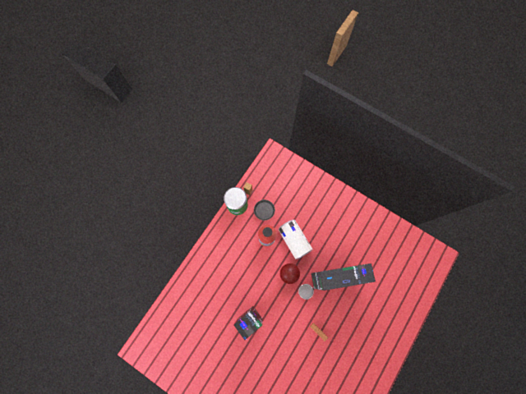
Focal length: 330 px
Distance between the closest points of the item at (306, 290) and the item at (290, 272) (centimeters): 2.1
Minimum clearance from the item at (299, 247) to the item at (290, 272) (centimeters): 1.8
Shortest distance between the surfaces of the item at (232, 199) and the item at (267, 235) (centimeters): 9.0
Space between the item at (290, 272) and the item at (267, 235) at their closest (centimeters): 8.0
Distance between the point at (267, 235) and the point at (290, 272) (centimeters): 15.2
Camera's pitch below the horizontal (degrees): 76
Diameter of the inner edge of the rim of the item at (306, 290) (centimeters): 4.6
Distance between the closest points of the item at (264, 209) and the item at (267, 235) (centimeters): 3.0
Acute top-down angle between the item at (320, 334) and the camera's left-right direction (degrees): 45
